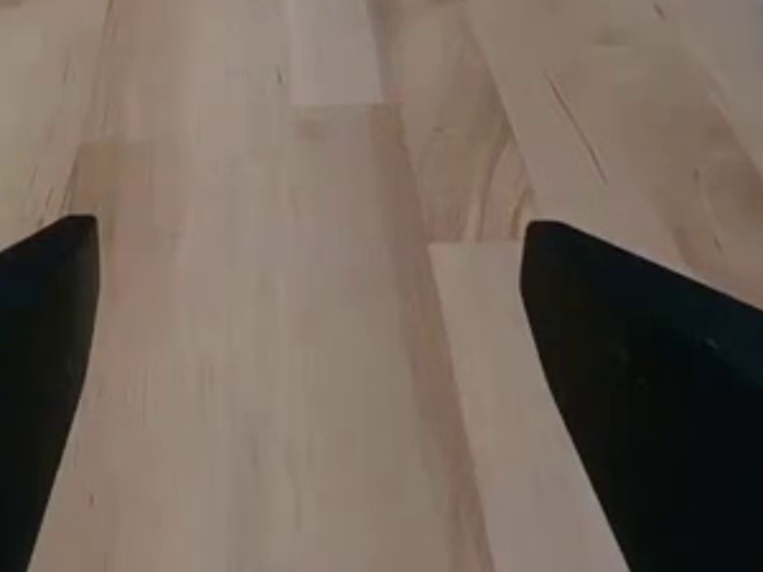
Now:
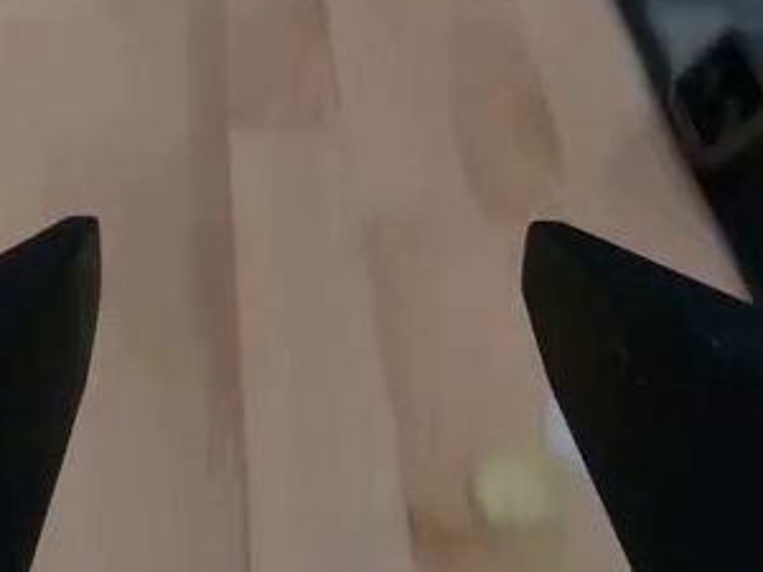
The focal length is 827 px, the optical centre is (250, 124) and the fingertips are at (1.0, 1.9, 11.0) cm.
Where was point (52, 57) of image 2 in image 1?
[246, 192]
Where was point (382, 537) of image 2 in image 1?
out of view
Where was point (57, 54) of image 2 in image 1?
[250, 189]
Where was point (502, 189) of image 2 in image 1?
[731, 275]
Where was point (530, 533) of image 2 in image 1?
out of view
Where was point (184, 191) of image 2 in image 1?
[388, 310]
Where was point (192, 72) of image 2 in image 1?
[380, 192]
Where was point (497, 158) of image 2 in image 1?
[716, 242]
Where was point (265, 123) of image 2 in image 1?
[462, 235]
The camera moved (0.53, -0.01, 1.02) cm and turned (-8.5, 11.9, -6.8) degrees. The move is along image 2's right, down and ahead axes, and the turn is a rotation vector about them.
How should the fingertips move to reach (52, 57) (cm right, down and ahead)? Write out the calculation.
In image 1: (246, 192)
Lens distortion: small
Corrected for the turn = (246, 192) rotated by (8.5, -11.9, 6.8) degrees = (71, 58)
Disparity in x = 71 - 52 = 19 px
Pixels from centre = 71 - 250 = -179 px
Depth = (focal length × move right - pixels from centre × move ahead) / disparity = (827 × 0.53 - (-179) × 1.02) / 19 = (438.31 - (-182.58)) / 19 = 620.89 / 19 = 32.7 cm
Right of the camera = (x - centre x) × depth / focal length = (52 - 250) × 32.7 / 827 = -7.8 cm
Down from the camera = (y - centre y) × depth / focal length = (57 - 124) × 32.7 / 827 = -2.6 cm
From the fingertips = (right, down, depth) - fingertips = (-7.8, -2.6, 32.7) - (1.0, 1.9, 11.0) = (-8.8, -4.5, 21.7) cm
Between the fingers? no
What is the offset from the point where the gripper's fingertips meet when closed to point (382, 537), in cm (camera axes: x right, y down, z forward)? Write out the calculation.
In image 1: out of view, so can't triangulate
Depth ≈ 23.9 cm
Right of the camera ≈ 3.9 cm
Down from the camera ≈ 12.1 cm
From the fingertips = (right, down, depth) - fingertips = (3.9, 12.1, 23.9) - (1.0, 1.9, 11.0) = (2.9, 10.2, 12.9) cm
Between the fingers? no
